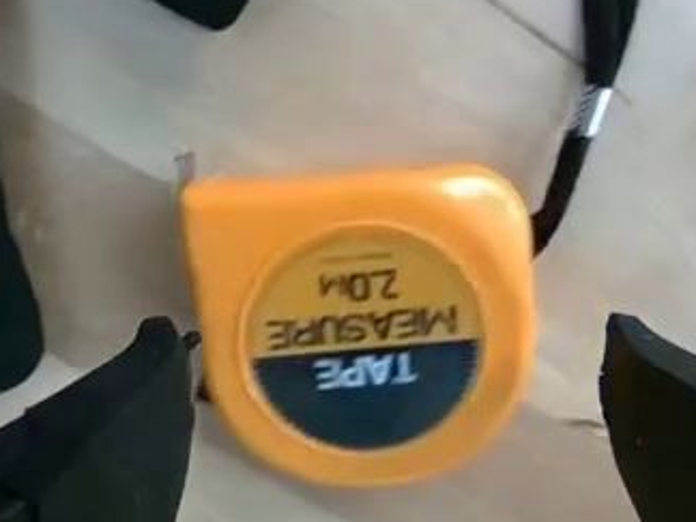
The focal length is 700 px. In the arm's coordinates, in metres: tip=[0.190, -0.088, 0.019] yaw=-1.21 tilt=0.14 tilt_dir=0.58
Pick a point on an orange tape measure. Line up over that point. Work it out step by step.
Orange tape measure: pixel (361, 319)
Going straight down, the gripper lands at: (405, 323)
Gap right in the image ≈ -0.007 m
Gap up in the image ≈ 0.001 m
Image right, in the arm's axes = (cos(yaw), sin(yaw)) = (cos(-1.21), sin(-1.21)) = (0.353, -0.936)
Image up, in the arm's axes = (-sin(yaw), cos(yaw)) = (0.936, 0.353)
Move = gap right × image right + gap up × image up = -0.007 × (0.353, -0.936) + 0.001 × (0.936, 0.353) = (-0.002, 0.007) m
Goal = tip + move = (0.190, -0.088) + (-0.002, 0.007) = (0.188, -0.081) m
Distance to move = √((-0.002)² + 0.007²) = 0.007 m
Lined up before the move (within 0.02 m)? 0.007 < 0.02, so yes
